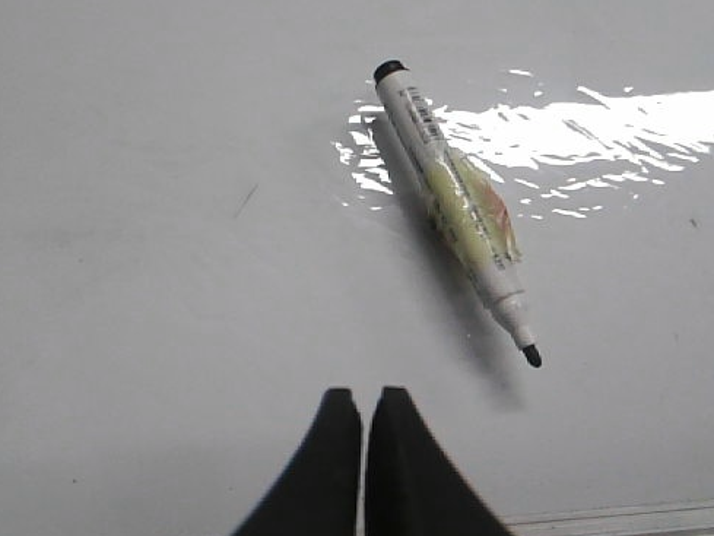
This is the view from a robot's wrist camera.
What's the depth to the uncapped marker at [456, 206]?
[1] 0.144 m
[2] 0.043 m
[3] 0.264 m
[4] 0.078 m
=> 3
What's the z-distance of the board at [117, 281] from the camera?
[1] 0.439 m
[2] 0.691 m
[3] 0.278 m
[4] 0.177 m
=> 3
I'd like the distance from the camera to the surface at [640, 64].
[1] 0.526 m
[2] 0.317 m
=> 2
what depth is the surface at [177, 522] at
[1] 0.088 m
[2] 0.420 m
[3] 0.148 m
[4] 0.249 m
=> 4
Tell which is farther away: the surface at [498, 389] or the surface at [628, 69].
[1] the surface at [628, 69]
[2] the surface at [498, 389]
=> 1
